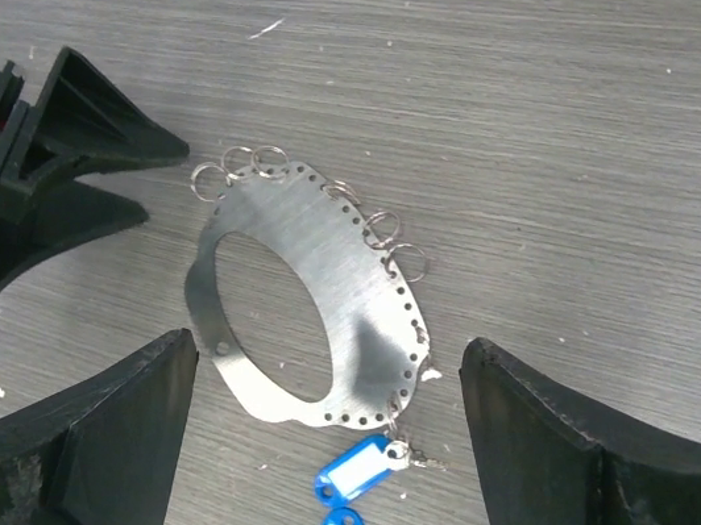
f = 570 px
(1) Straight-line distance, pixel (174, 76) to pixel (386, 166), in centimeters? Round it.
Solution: About 16 cm.
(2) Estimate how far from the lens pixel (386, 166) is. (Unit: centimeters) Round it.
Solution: About 33 cm.
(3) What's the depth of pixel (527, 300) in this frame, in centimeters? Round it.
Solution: About 30 cm.
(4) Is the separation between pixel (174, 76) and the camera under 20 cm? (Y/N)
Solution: N.
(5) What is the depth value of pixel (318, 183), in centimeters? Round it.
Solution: About 34 cm.
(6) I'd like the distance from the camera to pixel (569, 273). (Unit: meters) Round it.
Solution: About 0.29 m.
